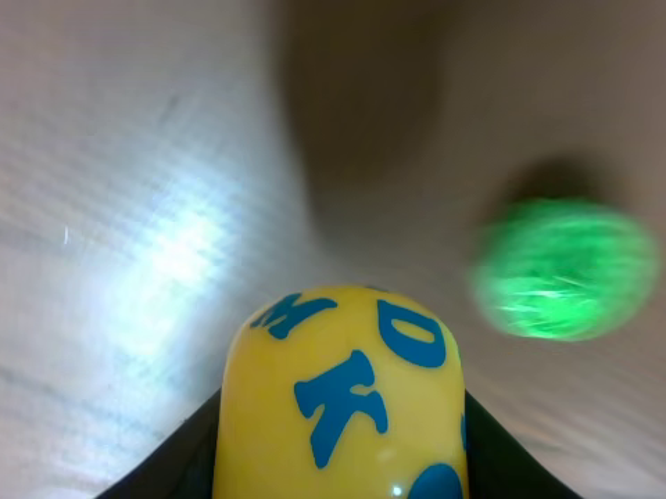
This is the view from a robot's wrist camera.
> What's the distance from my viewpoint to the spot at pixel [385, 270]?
18.2 centimeters.
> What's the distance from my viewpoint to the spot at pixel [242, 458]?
6.5 centimeters.
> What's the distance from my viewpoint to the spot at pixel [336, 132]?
15.8 centimeters.
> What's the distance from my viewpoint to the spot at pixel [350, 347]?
6.7 centimeters.
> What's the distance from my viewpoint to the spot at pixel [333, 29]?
14.5 centimeters.
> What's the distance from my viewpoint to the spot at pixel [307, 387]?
6.5 centimeters.
